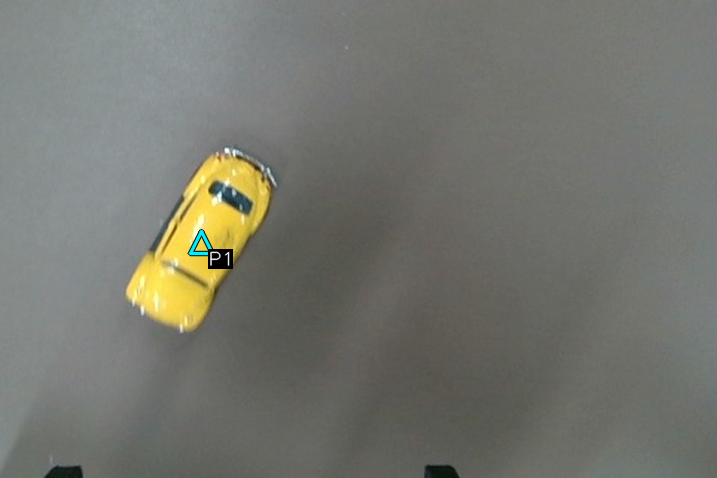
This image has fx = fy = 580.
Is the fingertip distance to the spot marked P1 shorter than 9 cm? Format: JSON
{"estimate": false}
